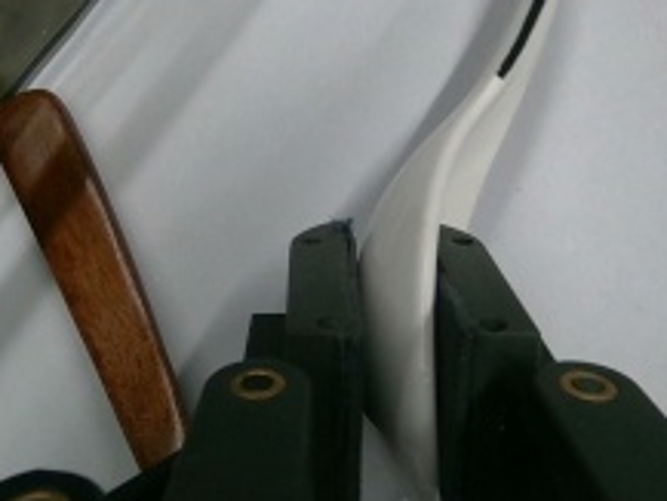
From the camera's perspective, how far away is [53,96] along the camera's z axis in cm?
13.3

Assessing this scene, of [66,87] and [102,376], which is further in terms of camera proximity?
[66,87]

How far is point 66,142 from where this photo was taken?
0.425ft

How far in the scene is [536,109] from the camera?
0.14 metres

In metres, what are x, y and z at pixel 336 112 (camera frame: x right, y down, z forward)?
(0.001, -0.028, 0.137)

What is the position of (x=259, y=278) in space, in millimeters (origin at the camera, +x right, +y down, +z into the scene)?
(-14, 5, 126)

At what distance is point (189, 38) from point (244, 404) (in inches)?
3.94

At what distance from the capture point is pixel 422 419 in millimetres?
86

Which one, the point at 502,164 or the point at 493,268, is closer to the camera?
the point at 493,268

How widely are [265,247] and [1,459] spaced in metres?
0.06

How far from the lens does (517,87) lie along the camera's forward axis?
0.446 ft

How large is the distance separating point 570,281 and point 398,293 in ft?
0.15

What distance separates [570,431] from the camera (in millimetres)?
64

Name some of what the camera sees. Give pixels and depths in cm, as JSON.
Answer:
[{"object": "white spoon", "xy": [450, 176], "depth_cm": 10.7}]

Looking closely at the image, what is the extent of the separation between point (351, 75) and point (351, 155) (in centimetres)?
1.9

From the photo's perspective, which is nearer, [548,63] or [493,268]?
[493,268]

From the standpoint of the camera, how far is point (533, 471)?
0.07 m

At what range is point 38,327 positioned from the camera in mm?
124
